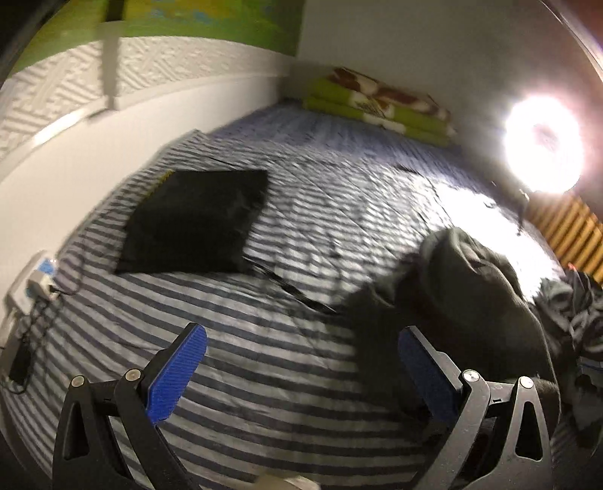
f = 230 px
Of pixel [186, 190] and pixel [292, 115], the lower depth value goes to pixel [186, 190].
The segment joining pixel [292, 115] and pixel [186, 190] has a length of 794 mm.
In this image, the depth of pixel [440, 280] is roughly 272 mm.
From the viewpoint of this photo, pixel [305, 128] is 802 mm away.
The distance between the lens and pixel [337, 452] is 165 mm.
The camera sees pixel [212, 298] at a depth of 277 mm.
